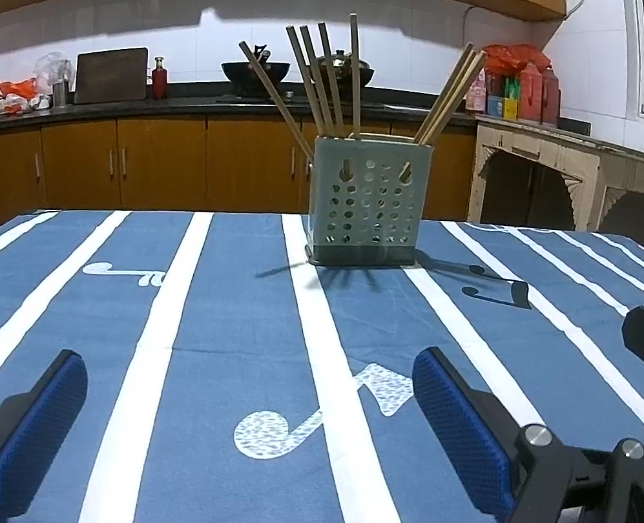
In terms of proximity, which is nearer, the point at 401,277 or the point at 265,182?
the point at 401,277

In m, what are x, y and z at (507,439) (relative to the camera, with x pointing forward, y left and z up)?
(0.075, -0.043, -0.039)

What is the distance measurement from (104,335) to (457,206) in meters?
1.737

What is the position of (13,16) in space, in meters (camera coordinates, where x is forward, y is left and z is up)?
(1.494, 1.787, 1.498)

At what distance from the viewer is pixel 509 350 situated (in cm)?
32.3

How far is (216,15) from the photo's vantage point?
5.809 feet

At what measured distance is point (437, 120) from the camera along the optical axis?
0.409 meters

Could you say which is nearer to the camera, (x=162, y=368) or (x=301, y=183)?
(x=162, y=368)

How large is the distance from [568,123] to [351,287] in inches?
86.11

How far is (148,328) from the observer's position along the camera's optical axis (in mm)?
304

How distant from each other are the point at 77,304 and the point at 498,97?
7.629 ft

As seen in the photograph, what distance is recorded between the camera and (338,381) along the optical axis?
274 millimetres

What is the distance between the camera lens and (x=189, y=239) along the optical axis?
0.489 meters

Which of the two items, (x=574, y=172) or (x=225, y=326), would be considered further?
(x=574, y=172)

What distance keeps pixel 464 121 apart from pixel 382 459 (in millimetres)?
1696

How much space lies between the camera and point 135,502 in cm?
16.0

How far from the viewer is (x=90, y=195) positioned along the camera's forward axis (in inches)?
59.51

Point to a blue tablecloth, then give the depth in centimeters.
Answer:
[227,314], 33.9 centimeters
